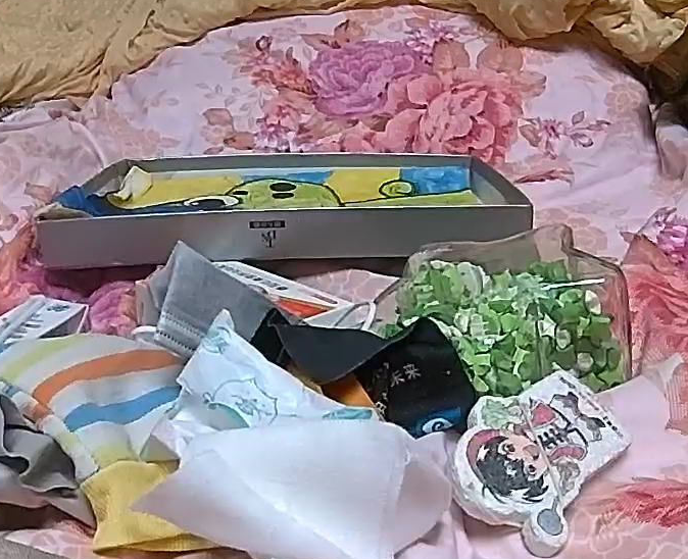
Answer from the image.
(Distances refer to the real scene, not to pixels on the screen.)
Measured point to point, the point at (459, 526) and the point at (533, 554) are 3.3 cm apart.
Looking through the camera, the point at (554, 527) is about 29.0 cm away.
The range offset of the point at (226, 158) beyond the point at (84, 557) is 45.9 cm.
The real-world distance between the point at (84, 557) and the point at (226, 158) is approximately 51.3 cm.
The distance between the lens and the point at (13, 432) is 29.2 cm.
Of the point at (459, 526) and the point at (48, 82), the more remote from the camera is the point at (48, 82).
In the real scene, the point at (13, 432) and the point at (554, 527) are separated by 22.9 cm, point to point.
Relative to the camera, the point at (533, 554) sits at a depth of 28.6 cm.
